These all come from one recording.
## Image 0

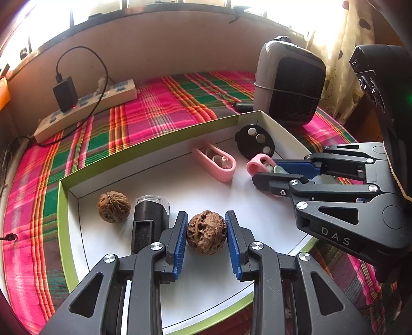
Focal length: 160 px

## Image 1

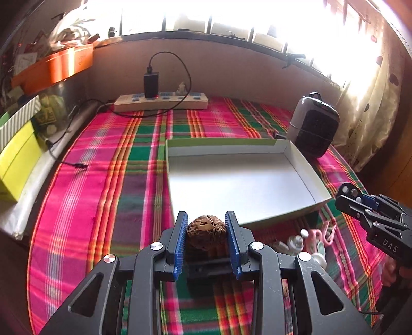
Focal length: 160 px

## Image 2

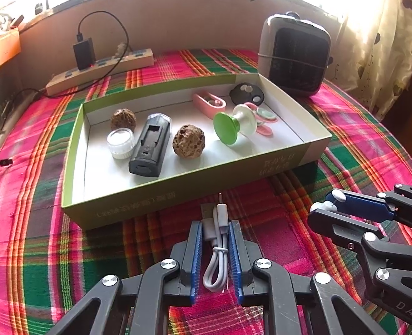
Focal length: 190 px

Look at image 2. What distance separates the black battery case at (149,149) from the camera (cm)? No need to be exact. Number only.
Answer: 16
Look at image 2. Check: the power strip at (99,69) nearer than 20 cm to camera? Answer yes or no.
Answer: no
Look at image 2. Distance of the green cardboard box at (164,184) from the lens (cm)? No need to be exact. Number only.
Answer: 12
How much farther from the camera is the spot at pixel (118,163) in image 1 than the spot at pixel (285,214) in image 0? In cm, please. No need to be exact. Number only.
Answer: 9
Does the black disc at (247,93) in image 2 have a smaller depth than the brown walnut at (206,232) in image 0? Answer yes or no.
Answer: no
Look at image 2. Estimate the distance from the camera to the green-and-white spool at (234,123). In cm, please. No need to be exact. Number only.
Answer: 17
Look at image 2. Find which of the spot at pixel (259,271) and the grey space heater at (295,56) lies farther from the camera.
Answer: grey space heater at (295,56)
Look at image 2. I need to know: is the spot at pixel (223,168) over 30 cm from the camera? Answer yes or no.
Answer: no
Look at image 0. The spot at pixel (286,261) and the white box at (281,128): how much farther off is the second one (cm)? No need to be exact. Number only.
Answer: 10
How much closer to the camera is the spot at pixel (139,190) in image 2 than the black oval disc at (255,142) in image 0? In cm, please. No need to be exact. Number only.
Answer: 5
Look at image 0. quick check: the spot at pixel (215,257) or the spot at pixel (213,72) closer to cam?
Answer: spot at pixel (215,257)
